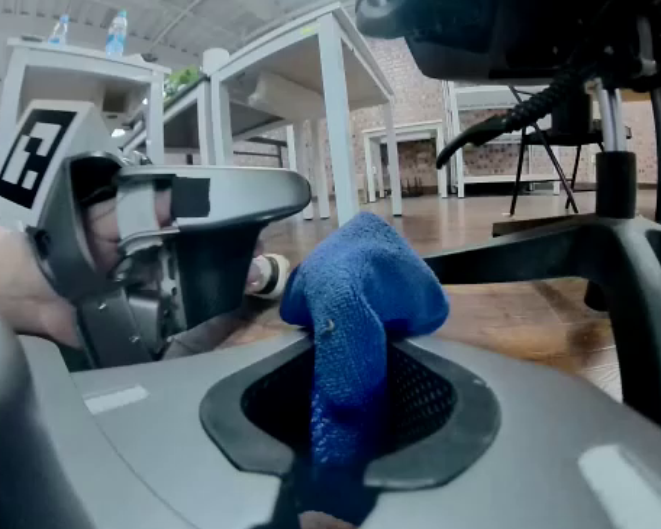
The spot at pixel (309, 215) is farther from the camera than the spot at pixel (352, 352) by 1.393 m.
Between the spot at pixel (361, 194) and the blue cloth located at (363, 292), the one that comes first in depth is the blue cloth located at (363, 292).
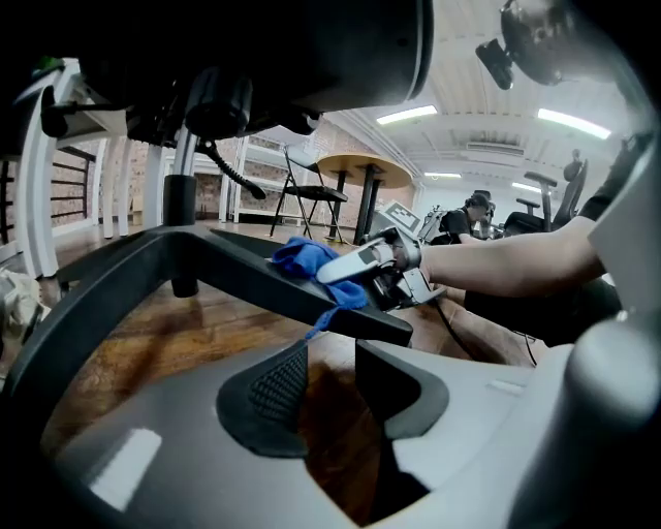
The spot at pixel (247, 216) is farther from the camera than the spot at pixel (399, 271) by 2.032 m.
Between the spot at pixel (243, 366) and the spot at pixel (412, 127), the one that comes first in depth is the spot at pixel (243, 366).
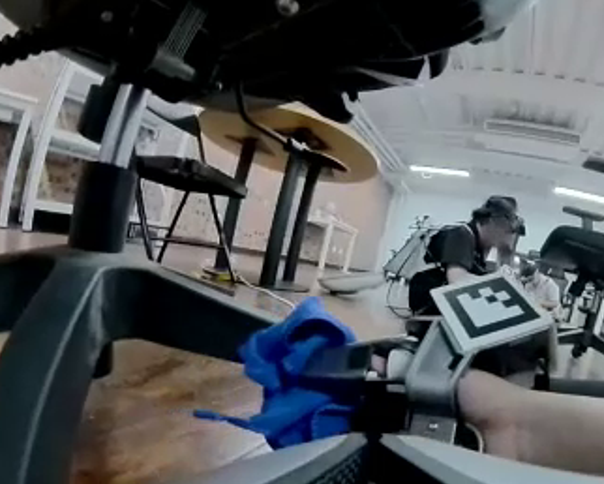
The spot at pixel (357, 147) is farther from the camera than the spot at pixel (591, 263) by 0.550 m.
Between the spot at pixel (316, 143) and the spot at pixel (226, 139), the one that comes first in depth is the spot at pixel (316, 143).
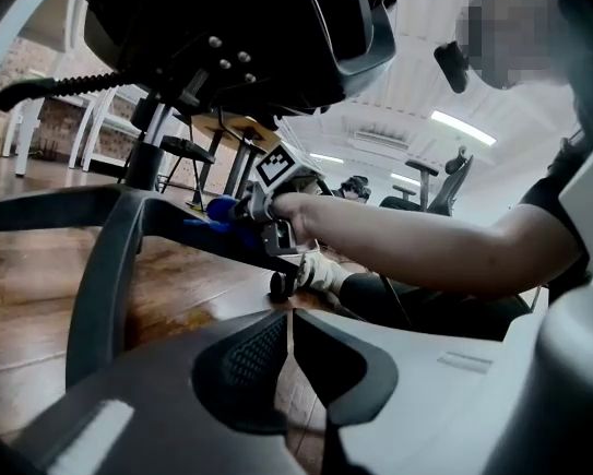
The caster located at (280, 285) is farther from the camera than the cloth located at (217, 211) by 0.073 m.
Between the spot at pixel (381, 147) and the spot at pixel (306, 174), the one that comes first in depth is the spot at pixel (306, 174).
